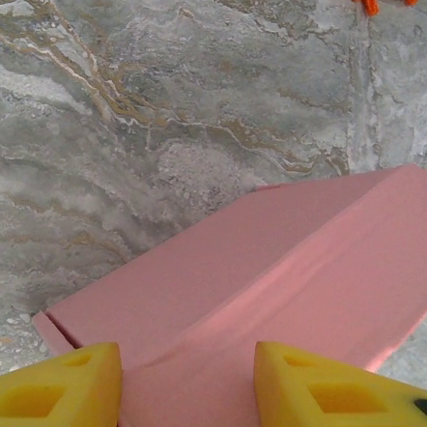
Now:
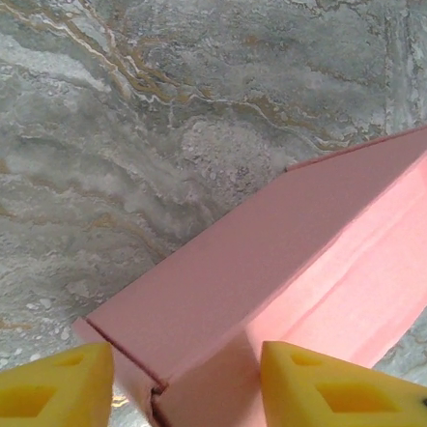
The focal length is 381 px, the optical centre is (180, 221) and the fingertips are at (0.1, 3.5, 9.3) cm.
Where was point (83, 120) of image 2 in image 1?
[64, 142]
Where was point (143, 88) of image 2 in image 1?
[123, 111]
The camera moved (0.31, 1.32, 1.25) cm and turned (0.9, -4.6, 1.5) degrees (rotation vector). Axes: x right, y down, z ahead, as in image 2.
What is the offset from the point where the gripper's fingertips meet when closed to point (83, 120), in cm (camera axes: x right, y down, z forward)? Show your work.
Same point in image 1: (64, 142)
Lens distortion: small
Without the rotation = (64, 142) rotated by (-0.9, 4.6, -1.5) degrees = (95, 152)
Disparity in y = 152 - 120 = 32 px
Pixels from centre = 152 - 221 = -69 px
Depth = (focal length · move down - pixels from centre · move ahead) / disparity = (381 · 1.32 - (-69) · 1.25) / 32 = (502.92 - (-86.25)) / 32 = 589.17 / 32 = 18.4 cm
Right of the camera = (x - centre x) · depth / focal length = (83 - 180) · 18.4 / 381 = -4.7 cm
Down from the camera = (y - centre y) · depth / focal length = (120 - 221) · 18.4 / 381 = -4.9 cm
From the fingertips = (right, down, depth) - fingertips = (-4.7, -4.9, 18.4) - (0.1, 3.5, 9.3) = (-4.8, -8.4, 9.1) cm
Is that point where the fingertips would close? no
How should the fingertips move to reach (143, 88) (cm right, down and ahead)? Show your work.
Same point in image 1: (123, 111)
Lens distortion: small
Without the rotation = (123, 111) rotated by (-0.9, 4.6, -1.5) degrees = (151, 120)
Disparity in y = 120 - 88 = 32 px
Pixels from centre = 120 - 221 = -101 px
Depth = (focal length · move down - pixels from centre · move ahead) / disparity = (381 · 1.32 - (-101) · 1.25) / 32 = (502.92 - (-126.25)) / 32 = 629.17 / 32 = 19.7 cm
Right of the camera = (x - centre x) · depth / focal length = (143 - 180) · 19.7 / 381 = -1.9 cm
Down from the camera = (y - centre y) · depth / focal length = (88 - 221) · 19.7 / 381 = -6.9 cm
From the fingertips = (right, down, depth) - fingertips = (-1.9, -6.9, 19.7) - (0.1, 3.5, 9.3) = (-2.0, -10.4, 10.4) cm
Is that point where the fingertips would close? no
